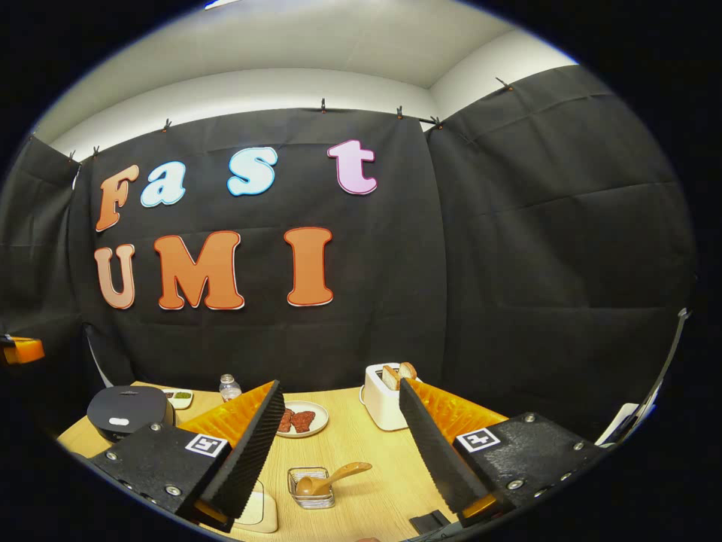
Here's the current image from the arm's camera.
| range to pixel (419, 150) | 1001 mm |
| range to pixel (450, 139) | 956 mm |
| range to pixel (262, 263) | 799 mm |
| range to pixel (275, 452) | 423 mm |
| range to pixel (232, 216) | 767 mm |
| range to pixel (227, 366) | 761 mm |
